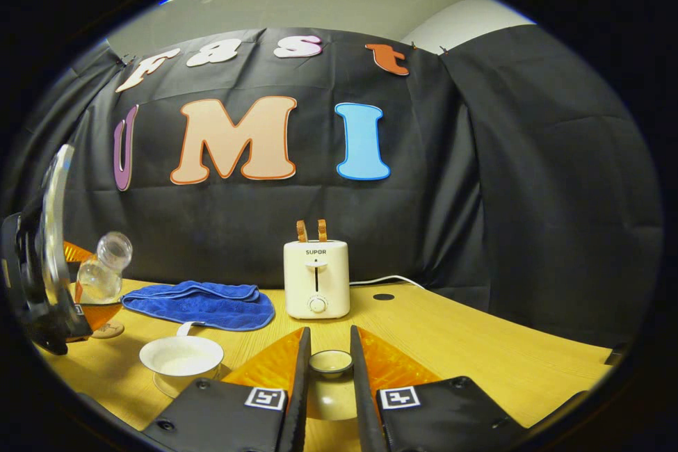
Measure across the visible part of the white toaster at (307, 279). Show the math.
Real size ≈ 13.7 cm
Opposite edges: (284, 280), (349, 278)
Size in the image = √((349 - 284)² + (280 - 278)²) = 65 px
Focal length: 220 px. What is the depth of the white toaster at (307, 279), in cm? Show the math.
Depth = focal length × real size / size in the image = 220 × 13.7 / 65 = 46.4 cm
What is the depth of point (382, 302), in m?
0.56
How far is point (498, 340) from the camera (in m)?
0.26
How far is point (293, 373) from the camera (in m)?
0.08
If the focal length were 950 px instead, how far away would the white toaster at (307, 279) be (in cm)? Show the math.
Depth = focal length × real size / size in the image = 950 × 13.7 / 65 = 200.2 cm
